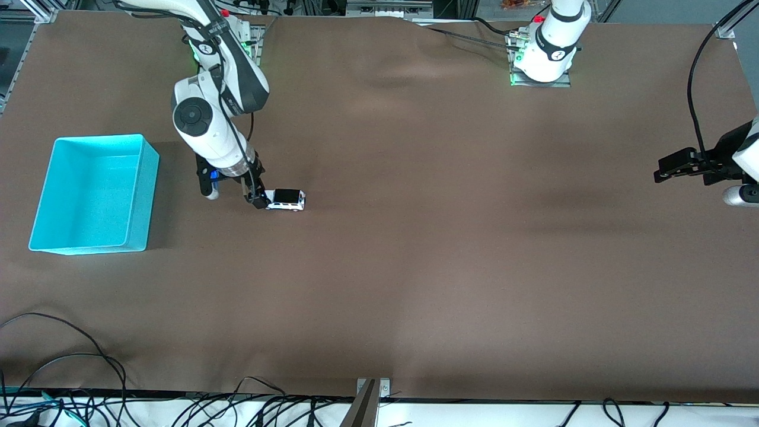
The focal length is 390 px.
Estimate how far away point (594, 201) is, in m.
1.120
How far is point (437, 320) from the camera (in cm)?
101.3
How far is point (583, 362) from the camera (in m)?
0.980
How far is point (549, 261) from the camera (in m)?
1.063
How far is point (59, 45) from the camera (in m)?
1.293
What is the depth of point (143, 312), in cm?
101.5
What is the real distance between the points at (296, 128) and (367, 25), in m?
0.448
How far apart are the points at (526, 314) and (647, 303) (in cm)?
32.8
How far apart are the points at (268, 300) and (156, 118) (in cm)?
68.8
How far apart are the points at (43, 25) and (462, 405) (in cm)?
179.4
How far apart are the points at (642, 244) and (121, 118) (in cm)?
159.3
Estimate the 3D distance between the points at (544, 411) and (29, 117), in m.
1.723
